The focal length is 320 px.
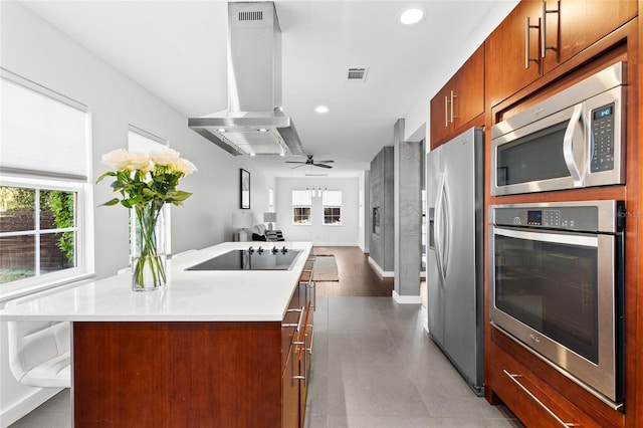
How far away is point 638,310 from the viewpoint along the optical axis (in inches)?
42.6

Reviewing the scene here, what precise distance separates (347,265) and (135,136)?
18.0ft

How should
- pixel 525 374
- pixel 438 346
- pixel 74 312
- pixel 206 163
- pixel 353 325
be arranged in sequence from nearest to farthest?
pixel 74 312
pixel 525 374
pixel 438 346
pixel 353 325
pixel 206 163

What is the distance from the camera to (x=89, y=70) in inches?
105

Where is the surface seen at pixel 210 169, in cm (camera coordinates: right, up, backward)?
(-176, 71, -512)

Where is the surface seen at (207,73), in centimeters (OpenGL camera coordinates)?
(-107, 131, -302)

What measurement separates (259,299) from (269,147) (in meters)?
1.45

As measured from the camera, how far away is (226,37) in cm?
240

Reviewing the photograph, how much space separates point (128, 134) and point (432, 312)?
11.2ft

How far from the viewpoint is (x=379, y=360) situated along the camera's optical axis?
2.81 metres

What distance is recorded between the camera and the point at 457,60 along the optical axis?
2637 mm

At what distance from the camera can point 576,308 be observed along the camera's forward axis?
1337 mm

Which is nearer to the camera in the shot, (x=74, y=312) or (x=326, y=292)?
(x=74, y=312)

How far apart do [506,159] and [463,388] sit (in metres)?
1.66

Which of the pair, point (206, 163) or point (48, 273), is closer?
point (48, 273)

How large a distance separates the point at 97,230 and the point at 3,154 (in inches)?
35.7

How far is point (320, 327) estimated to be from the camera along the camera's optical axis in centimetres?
360

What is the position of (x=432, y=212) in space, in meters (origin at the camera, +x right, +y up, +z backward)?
(1.03, 0.01, -3.00)

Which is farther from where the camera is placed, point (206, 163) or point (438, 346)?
point (206, 163)

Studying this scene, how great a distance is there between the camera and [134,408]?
1.17 m

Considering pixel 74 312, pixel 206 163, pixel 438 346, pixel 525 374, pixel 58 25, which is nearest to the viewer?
pixel 74 312

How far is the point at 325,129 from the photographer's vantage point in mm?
5059

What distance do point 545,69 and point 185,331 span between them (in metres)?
1.93
